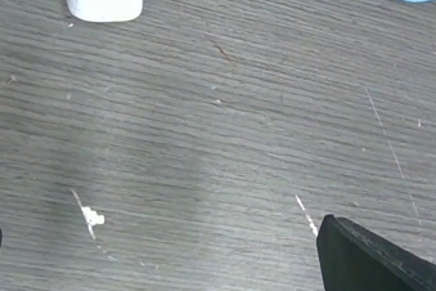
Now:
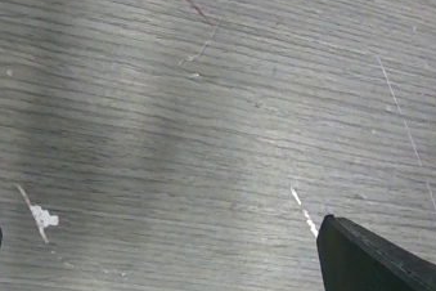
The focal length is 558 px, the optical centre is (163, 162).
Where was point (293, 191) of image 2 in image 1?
[298, 198]
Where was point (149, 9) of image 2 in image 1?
[181, 48]
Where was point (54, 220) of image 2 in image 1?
[101, 220]
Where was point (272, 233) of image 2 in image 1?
[280, 234]
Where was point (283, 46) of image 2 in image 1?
[288, 79]
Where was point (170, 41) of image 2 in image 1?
[197, 74]
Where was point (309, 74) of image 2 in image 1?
[309, 101]
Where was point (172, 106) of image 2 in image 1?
[199, 126]
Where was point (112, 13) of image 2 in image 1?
[151, 50]
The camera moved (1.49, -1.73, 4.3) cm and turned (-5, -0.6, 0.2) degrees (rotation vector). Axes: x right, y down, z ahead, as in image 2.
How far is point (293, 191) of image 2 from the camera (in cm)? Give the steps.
Match in image 1: (298, 198)
Lens distortion: small
Without the rotation = (298, 198) rotated by (5, 0.6, -0.2) degrees = (304, 149)
Disparity in y = 149 − 191 = -42 px
Pixels from centre = 149 − 162 = -13 px
Depth = (focal length × move down − pixels from centre × move ahead) / disparity = (558 × (-1.73) − (-13) × 4.3) / (-42) = (-965.34 − (-55.9)) / (-42) = -909.44 / (-42) = 21.7 cm
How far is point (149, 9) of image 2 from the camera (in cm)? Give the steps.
Match in image 1: (181, 48)
Lens distortion: small
Without the rotation = (181, 48) rotated by (5, 0.6, -0.2) degrees = (187, -4)
Disparity in x = 187 − 149 = 38 px
Pixels from centre = 187 − 163 = 24 px
Depth = (focal length × move right − pixels from centre × move ahead) / disparity = (558 × 1.49 − 24 × 4.3) / 38 = (831.42 − 103.2) / 38 = 728.22 / 38 = 19.2 cm
